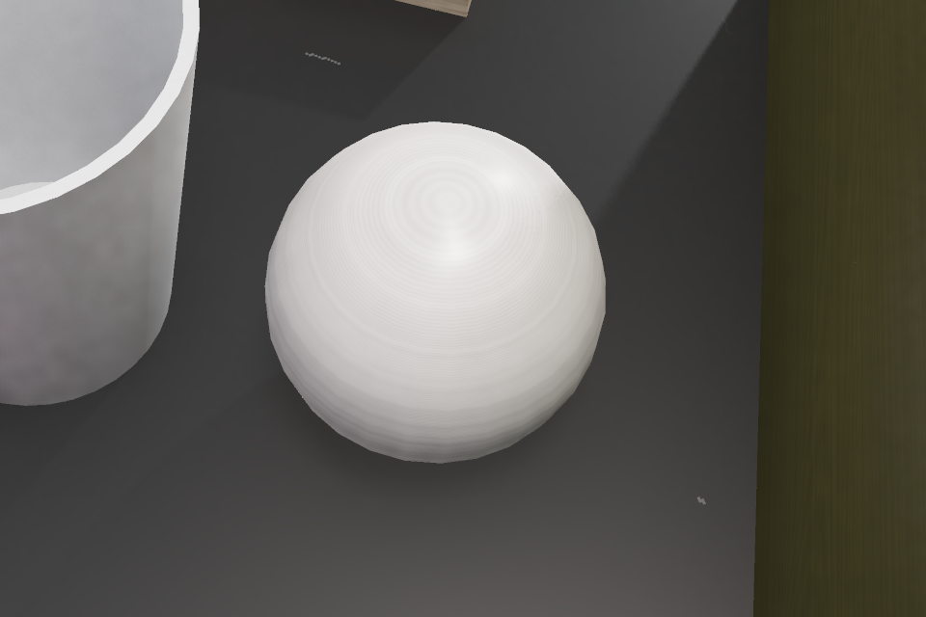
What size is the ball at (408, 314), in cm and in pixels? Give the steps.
Physical span ≈ 7.1 cm
Edges: (306, 402), (564, 182)
Span in the image = √((564 - 306)² + (402 - 182)²) = 339 px
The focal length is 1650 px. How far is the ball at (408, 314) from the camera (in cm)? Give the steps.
Distance = focal length × physical span / span in the image = 1650 × 7.1 / 339 = 34.6 cm
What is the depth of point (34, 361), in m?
0.35
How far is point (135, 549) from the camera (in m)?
0.37
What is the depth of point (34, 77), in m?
0.38
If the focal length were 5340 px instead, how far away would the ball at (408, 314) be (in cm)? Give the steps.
Distance = focal length × physical span / span in the image = 5340 × 7.1 / 339 = 111.8 cm
